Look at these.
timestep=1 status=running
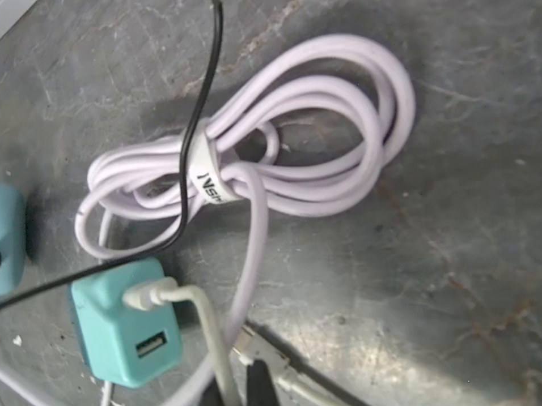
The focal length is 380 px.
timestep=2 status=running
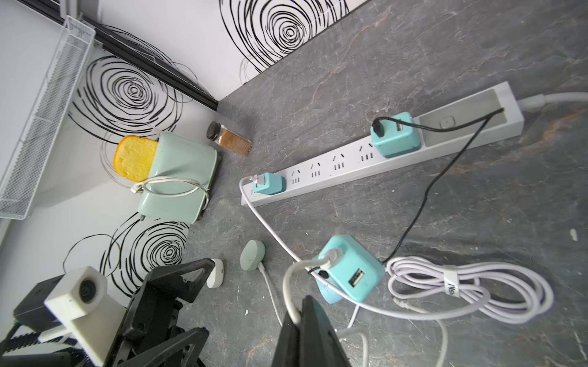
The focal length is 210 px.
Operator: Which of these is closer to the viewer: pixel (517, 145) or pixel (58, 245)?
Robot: Pixel (517, 145)
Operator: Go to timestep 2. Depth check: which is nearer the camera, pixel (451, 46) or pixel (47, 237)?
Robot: Pixel (451, 46)
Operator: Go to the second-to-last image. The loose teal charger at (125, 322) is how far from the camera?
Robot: About 0.147 metres
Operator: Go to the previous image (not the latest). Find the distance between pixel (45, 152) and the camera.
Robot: About 0.210 metres
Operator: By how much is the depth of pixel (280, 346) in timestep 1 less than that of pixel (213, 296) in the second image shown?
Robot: 0.223 metres
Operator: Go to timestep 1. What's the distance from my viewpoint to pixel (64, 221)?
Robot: About 0.205 metres
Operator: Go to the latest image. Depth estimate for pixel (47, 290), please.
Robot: About 0.160 metres
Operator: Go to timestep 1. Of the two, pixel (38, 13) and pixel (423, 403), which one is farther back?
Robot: Pixel (38, 13)
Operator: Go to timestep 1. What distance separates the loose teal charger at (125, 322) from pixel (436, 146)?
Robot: About 0.125 metres
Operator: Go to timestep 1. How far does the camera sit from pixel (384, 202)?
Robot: About 0.127 metres
